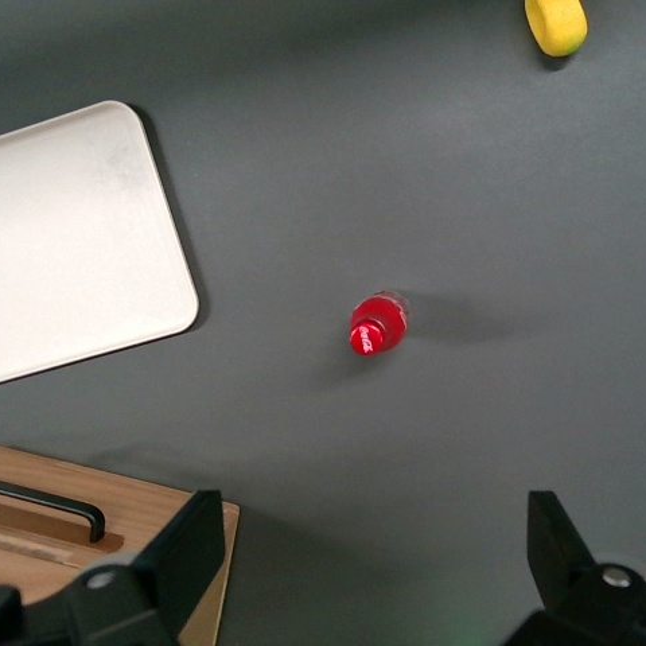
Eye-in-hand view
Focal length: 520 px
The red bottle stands 18.7 cm high.
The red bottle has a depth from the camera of 42.3 cm.
